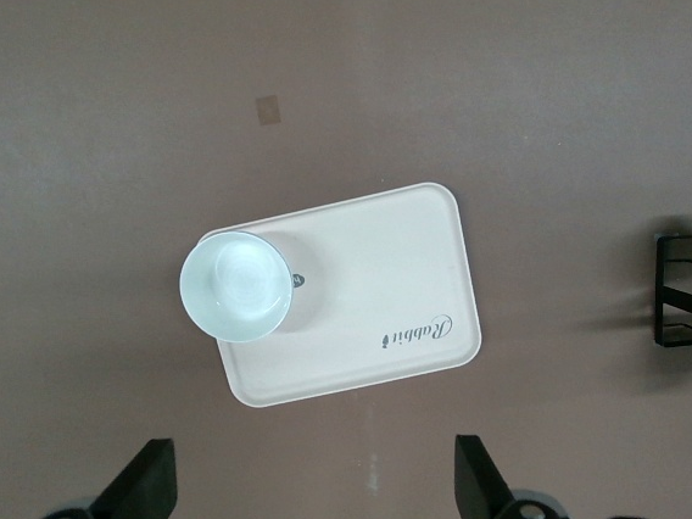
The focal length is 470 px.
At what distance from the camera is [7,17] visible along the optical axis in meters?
0.512

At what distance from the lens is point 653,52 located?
20.01 inches

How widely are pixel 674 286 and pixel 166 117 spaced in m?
0.614

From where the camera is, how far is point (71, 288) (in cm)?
55.7

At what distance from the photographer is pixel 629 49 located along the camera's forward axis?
50.8 cm

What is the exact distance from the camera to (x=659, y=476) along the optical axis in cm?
58.4

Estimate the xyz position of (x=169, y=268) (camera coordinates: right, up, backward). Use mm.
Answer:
(-206, -11, -552)

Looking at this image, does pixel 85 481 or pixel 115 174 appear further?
pixel 85 481

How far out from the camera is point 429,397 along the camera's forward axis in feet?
1.878

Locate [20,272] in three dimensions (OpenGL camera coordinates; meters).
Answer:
(-0.386, -0.015, -0.555)

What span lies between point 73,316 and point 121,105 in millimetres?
254

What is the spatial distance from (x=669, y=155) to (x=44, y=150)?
0.703 metres

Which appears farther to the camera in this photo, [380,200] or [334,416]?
[334,416]

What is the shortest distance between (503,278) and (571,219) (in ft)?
0.331

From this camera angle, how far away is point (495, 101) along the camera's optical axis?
0.518 metres

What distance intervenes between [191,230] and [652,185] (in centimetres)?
52.7

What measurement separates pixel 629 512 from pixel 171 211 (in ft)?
2.231

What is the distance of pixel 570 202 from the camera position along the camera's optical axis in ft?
1.753

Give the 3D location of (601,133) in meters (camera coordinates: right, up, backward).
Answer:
(0.283, 0.140, -0.522)

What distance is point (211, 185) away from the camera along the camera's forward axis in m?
0.536

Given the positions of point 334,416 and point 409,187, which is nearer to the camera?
point 409,187
